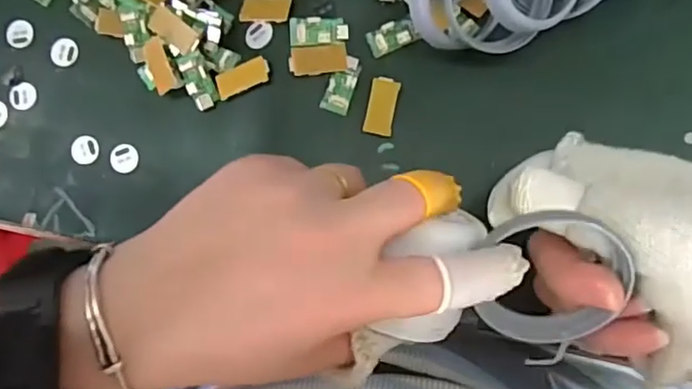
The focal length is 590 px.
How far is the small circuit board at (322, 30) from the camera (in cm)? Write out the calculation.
Endpoints: (289, 32), (348, 29)
Actual size ≈ 3.3 cm
Apparent size = √((348 - 289)² + (32 - 29)²) = 59 px
Depth = focal length · actual size / apparent size = 590 · 3.3 / 59 = 33.0 cm
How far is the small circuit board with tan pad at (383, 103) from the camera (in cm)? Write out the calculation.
Endpoints: (388, 77), (376, 135)
Actual size ≈ 3.3 cm
Apparent size = √((388 - 376)² + (135 - 77)²) = 59 px
Depth = focal length · actual size / apparent size = 590 · 3.3 / 59 = 33.0 cm
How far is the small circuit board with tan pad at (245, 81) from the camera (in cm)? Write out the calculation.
Endpoints: (217, 89), (268, 66)
Actual size ≈ 3.2 cm
Apparent size = √((268 - 217)² + (89 - 66)²) = 56 px
Depth = focal length · actual size / apparent size = 590 · 3.2 / 56 = 33.7 cm
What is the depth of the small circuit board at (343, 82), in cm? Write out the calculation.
Endpoints: (352, 56), (331, 112)
Actual size ≈ 3.4 cm
Apparent size = √((352 - 331)² + (112 - 56)²) = 60 px
Depth = focal length · actual size / apparent size = 590 · 3.4 / 60 = 33.4 cm
